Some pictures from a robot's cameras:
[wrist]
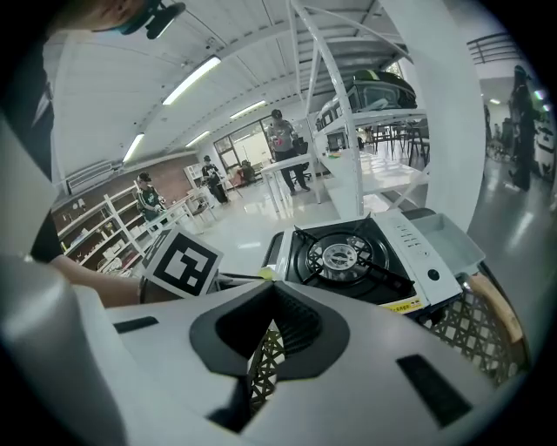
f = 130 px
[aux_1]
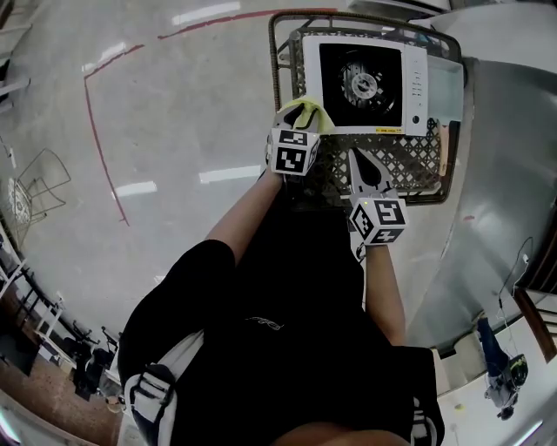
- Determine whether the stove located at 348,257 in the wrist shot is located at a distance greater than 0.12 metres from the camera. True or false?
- True
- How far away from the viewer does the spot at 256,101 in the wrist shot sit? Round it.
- About 3.2 metres
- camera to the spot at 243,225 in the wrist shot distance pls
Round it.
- About 2.3 metres
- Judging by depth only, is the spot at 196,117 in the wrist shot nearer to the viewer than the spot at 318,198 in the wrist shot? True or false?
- False
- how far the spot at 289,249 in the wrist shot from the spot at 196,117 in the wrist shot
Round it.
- About 4.7 metres
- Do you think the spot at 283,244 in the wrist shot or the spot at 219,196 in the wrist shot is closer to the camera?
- The spot at 283,244 in the wrist shot
